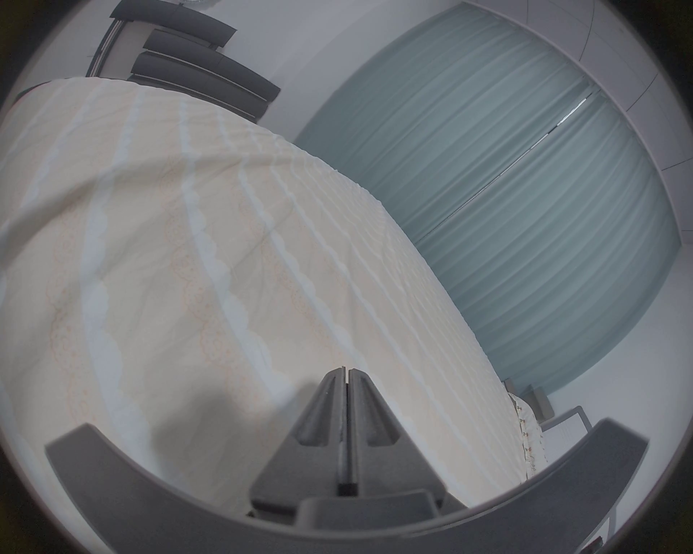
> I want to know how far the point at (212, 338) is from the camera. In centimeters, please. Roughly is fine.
9
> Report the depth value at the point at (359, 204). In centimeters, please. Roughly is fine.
57
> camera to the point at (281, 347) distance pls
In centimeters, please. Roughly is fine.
12
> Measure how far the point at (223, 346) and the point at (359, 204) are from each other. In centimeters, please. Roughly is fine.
56
